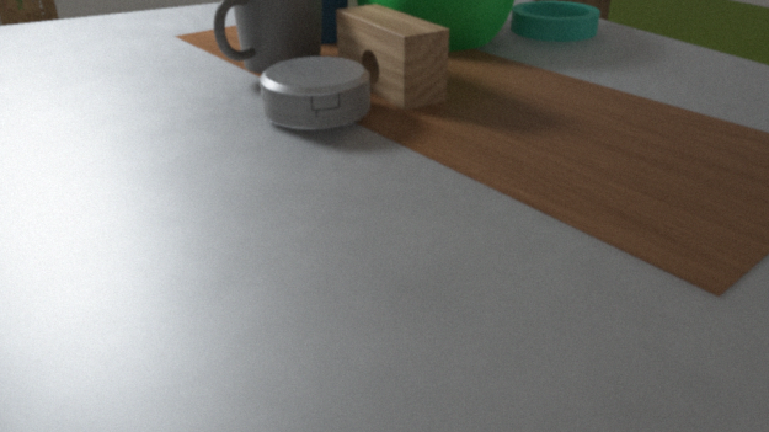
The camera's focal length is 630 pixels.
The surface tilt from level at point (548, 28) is 90°.
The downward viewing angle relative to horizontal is 31°.
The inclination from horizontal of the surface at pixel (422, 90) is 90°.
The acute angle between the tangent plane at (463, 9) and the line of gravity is 8°.
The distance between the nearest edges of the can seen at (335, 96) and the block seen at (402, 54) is 0.018 m.
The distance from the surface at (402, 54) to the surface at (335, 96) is 0.069 m.
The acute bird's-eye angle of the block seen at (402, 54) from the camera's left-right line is 58°.
